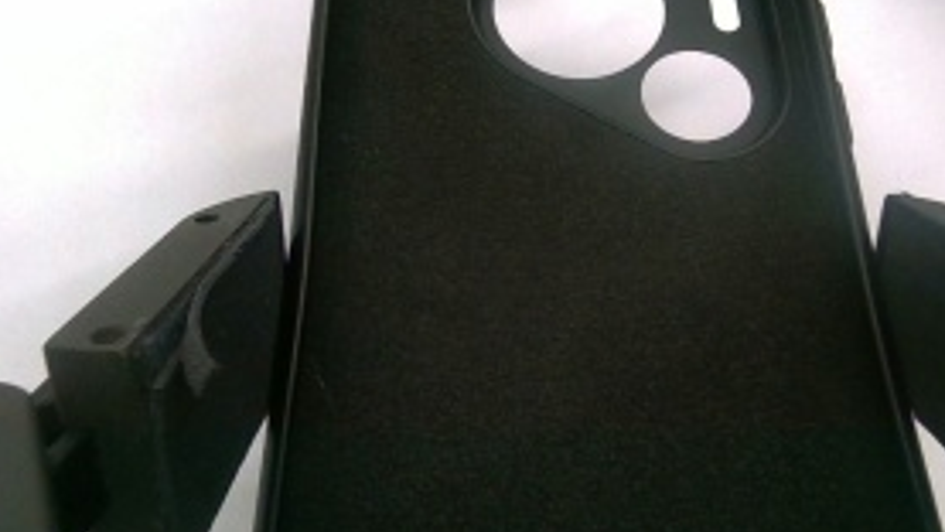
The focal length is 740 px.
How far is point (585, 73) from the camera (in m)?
0.185
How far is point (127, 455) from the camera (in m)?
0.065
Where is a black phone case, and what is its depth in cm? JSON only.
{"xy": [595, 445], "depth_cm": 8.6}
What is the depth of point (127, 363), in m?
0.061
